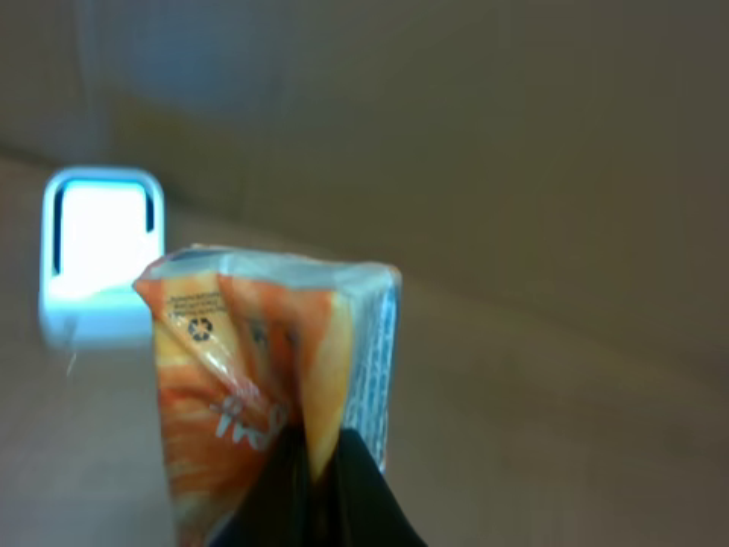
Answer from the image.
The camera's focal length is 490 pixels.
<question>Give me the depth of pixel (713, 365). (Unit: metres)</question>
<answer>0.627</answer>
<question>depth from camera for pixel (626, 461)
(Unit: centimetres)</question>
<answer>54.2</answer>
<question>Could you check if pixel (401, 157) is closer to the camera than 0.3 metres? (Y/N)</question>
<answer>N.</answer>
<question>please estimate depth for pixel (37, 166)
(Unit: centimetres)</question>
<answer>45.1</answer>
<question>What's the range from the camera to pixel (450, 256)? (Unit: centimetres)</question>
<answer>50.2</answer>
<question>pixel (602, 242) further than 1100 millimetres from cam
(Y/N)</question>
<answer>N.</answer>
